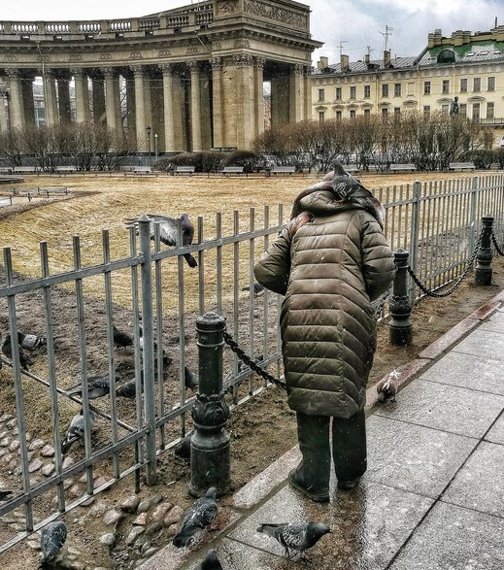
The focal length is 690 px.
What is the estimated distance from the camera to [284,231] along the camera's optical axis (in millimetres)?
4443

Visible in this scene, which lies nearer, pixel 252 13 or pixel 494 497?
pixel 494 497

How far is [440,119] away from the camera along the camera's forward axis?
47110 mm

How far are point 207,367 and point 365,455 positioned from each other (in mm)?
1199

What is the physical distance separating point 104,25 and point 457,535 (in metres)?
77.4

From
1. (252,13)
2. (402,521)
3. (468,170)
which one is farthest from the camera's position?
(252,13)

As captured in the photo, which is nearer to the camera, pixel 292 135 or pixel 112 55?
pixel 292 135

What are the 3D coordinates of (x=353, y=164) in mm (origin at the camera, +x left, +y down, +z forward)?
(-7281, -8599, 49625)

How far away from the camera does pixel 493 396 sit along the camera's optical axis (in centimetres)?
624

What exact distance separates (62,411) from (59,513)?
220 centimetres

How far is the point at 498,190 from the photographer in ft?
42.5

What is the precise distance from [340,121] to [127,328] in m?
43.7

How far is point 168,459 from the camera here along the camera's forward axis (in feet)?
17.1

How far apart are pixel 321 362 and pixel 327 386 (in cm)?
15

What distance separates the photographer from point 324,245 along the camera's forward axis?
4.16 metres

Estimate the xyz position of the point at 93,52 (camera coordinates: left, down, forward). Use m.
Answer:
(16.49, -24.18, 72.15)

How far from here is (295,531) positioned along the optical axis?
12.3ft

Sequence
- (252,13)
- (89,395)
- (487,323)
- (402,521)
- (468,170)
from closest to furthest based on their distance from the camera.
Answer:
(402,521) → (89,395) → (487,323) → (468,170) → (252,13)

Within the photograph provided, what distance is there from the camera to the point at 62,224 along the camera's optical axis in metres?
20.5

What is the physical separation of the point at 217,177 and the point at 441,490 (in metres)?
40.6

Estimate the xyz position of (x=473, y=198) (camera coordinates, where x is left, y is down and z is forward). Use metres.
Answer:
(-3.66, -1.43, 11.51)

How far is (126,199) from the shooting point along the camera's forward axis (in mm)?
26050

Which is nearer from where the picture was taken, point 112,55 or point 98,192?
point 98,192
